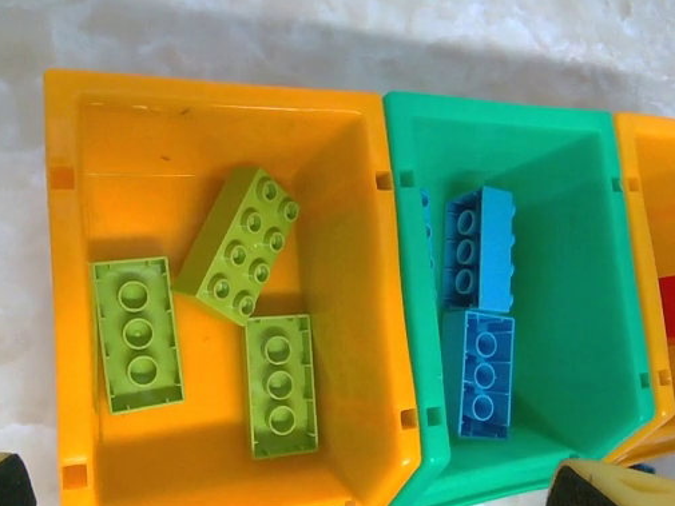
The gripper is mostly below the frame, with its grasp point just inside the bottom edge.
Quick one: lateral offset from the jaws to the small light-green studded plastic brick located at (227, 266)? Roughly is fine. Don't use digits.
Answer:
left: twenty-five millimetres
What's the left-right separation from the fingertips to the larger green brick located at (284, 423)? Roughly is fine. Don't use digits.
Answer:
left: one millimetre
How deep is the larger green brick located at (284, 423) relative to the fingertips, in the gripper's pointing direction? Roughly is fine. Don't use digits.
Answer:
one hundred twenty-two millimetres
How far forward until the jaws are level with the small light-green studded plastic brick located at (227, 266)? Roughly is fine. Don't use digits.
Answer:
one hundred thirty-six millimetres
